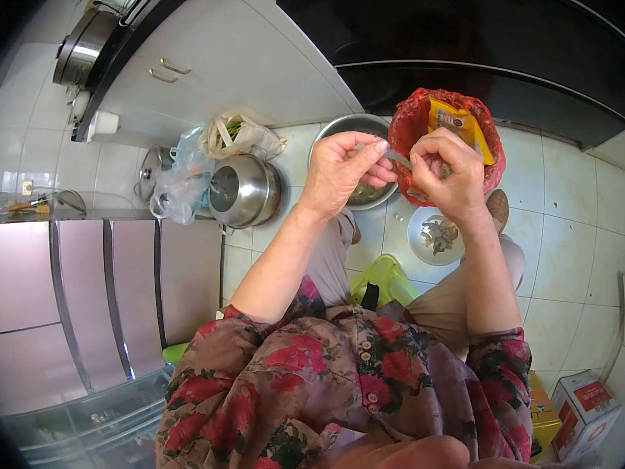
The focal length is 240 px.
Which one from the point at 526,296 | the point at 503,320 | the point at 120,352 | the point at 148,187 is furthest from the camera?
the point at 148,187

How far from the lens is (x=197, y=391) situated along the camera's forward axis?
7.89 inches

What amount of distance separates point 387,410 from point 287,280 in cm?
20.9

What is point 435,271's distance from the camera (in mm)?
771

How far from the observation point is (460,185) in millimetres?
206

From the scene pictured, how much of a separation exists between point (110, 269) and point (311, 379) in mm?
830

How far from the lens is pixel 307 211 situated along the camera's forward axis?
0.902ft

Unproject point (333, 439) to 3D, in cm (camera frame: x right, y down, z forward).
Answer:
(1.6, 18.3, 15.6)

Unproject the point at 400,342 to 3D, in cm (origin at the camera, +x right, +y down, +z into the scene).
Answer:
(11.1, 13.8, 27.0)

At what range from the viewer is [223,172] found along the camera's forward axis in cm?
83.1

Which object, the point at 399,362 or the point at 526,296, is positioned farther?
the point at 526,296

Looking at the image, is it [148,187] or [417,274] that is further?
[148,187]

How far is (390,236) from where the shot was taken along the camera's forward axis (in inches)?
32.17

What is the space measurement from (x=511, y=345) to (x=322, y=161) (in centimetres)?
34.6

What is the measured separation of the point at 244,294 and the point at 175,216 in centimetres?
65.3

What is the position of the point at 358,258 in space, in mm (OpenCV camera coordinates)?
(164, 84, 852)

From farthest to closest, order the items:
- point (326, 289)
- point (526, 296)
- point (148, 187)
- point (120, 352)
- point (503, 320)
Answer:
point (148, 187) → point (120, 352) → point (526, 296) → point (326, 289) → point (503, 320)

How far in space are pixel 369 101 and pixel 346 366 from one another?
848 mm

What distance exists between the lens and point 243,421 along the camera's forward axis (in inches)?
6.46

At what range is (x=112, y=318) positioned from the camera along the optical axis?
64.6 cm

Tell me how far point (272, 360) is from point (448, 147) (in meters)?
0.289

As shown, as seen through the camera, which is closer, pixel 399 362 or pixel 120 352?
pixel 399 362

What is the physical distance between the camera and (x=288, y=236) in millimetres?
290
